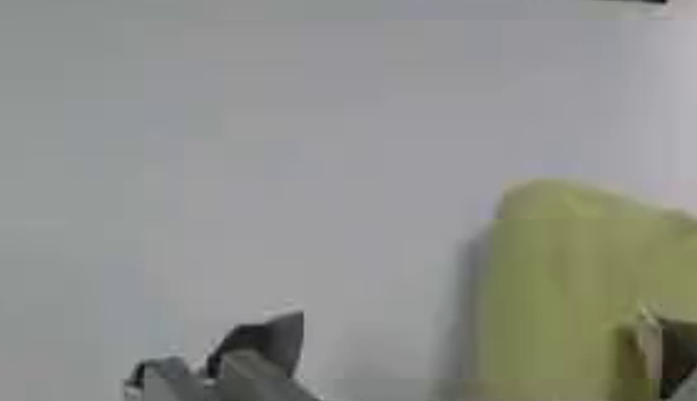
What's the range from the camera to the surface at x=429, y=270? 27.8 centimeters
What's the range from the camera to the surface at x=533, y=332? 22.6 centimeters
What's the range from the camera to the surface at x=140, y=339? 24.2 centimeters
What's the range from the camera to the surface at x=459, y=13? 49.9 centimeters
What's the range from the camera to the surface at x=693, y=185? 33.6 centimeters
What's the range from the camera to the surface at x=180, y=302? 25.7 centimeters
